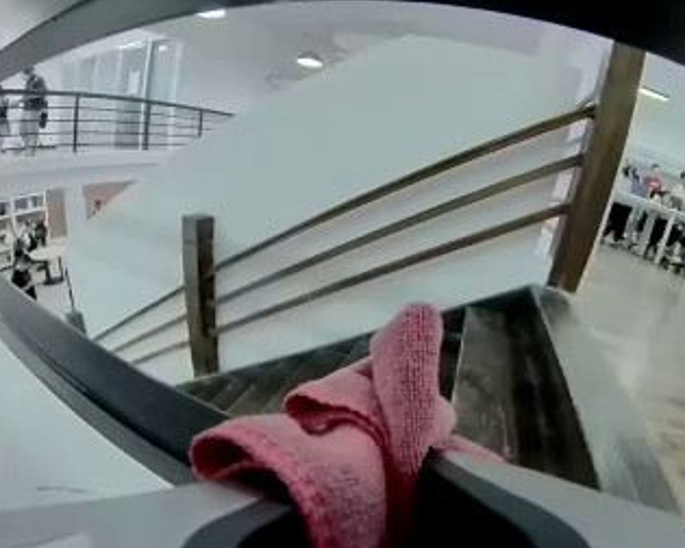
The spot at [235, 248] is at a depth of 177 centimetres.
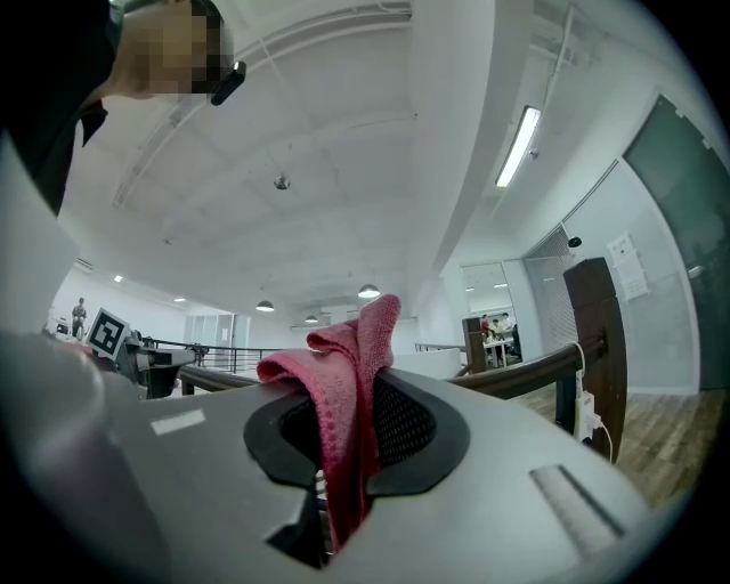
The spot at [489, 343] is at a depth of 356 centimetres.
